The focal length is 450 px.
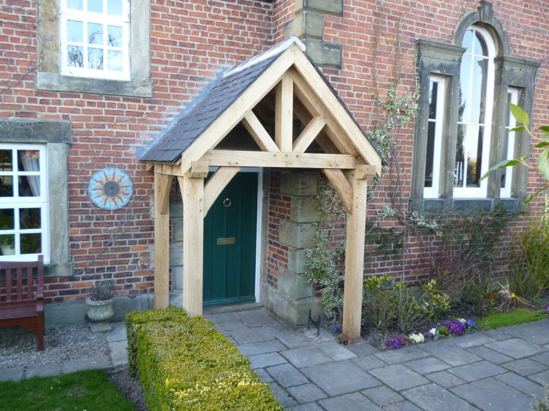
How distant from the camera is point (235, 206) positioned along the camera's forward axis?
677cm

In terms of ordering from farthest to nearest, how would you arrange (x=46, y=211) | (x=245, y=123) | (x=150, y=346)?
(x=46, y=211), (x=245, y=123), (x=150, y=346)

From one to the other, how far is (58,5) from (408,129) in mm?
4959

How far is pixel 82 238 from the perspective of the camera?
5.75 m

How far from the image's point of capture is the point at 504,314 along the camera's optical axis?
21.9 ft

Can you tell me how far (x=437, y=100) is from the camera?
7.10m

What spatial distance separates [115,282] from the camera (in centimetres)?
595

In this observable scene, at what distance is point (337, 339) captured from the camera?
224 inches

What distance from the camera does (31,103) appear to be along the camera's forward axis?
5375 mm

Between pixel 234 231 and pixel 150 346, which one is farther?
pixel 234 231

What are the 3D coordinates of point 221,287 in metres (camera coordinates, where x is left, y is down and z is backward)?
(0.82, 1.26, -6.82)

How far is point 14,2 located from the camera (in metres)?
5.21

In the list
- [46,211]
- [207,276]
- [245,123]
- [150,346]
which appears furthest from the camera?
[207,276]

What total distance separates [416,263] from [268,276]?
2.32m

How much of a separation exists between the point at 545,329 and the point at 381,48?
4.61 m

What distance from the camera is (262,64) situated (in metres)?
4.56

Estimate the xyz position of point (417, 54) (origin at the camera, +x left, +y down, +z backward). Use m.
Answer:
(-2.12, -2.24, -6.58)

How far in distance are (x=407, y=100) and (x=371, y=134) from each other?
0.75m

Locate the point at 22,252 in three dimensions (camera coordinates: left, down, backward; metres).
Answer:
(3.17, 0.60, -5.61)

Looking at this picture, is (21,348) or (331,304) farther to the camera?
(331,304)

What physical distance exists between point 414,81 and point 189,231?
14.0 ft

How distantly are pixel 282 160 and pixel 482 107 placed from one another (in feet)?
15.5

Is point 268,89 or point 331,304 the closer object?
point 268,89
